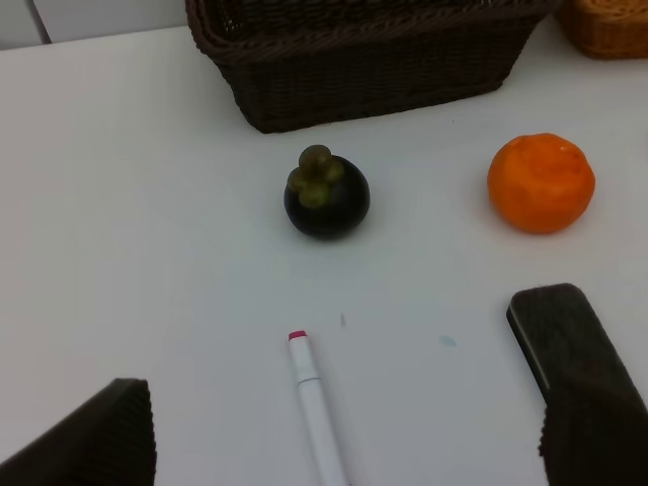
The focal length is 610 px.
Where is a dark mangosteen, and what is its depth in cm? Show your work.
Location: (327, 189)
Endpoints: (290, 174), (362, 219)
Size in the image = √((362 − 290)² + (219 − 174)²) = 85 px
Real size ≈ 5.8 cm
Depth = focal length × real size / size in the image = 610 × 5.8 / 85 = 41.6 cm
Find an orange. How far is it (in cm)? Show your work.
Location: (541, 176)
Endpoints: (504, 146), (576, 218)
Size in the image = √((576 − 504)² + (218 − 146)²) = 102 px
Real size ≈ 6.9 cm
Depth = focal length × real size / size in the image = 610 × 6.9 / 102 = 41.3 cm
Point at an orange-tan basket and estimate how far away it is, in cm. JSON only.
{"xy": [609, 29], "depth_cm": 53.3}
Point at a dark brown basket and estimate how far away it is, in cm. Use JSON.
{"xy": [302, 63], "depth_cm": 44.7}
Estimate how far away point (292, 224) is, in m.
0.45
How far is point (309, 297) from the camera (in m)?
0.41
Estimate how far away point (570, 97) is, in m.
0.54
